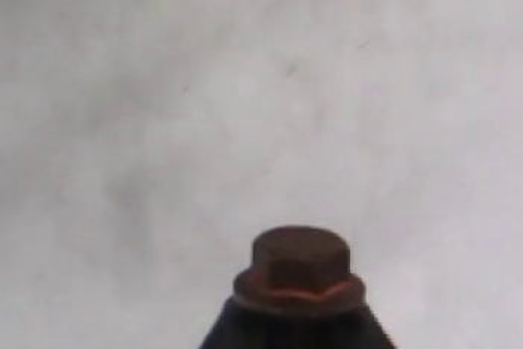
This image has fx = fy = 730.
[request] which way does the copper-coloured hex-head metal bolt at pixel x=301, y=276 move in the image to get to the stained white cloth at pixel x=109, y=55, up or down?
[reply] up
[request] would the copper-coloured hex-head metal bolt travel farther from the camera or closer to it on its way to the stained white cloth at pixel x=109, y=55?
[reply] farther
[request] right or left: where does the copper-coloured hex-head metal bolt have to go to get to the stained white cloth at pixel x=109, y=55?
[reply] left
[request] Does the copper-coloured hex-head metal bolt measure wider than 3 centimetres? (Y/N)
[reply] N.
